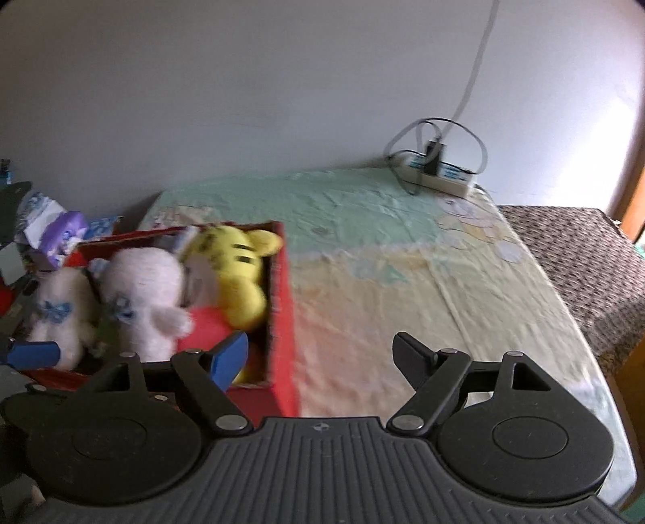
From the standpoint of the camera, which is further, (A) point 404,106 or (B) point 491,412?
(A) point 404,106

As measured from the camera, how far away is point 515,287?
397 mm

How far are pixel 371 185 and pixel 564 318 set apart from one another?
46.1 cm

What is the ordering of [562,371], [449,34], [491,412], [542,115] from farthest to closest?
[542,115], [449,34], [562,371], [491,412]

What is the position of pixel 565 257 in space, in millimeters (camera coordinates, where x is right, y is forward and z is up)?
(659, 622, 11)

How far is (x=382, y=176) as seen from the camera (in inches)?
25.76

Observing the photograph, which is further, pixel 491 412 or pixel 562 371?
pixel 562 371

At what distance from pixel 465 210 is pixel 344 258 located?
0.28 metres

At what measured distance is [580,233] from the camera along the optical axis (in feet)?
2.28

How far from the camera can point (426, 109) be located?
0.60m

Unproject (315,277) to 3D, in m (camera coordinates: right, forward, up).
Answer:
(-0.011, 0.432, -0.022)

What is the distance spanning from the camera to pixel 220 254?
0.813 ft

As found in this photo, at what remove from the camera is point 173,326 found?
20.2 cm

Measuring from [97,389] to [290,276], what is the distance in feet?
1.24

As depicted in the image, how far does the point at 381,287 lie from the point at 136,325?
31.4 cm

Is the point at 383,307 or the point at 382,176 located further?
the point at 382,176

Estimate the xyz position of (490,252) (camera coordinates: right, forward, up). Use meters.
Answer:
(0.286, 0.458, 0.016)

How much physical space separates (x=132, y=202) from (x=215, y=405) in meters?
0.81

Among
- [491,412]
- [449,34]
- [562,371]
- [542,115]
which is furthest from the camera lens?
[542,115]

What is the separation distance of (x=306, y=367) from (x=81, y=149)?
775 mm

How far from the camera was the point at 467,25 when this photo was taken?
0.46m

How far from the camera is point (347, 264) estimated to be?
44.9cm

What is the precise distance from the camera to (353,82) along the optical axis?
1.834 ft
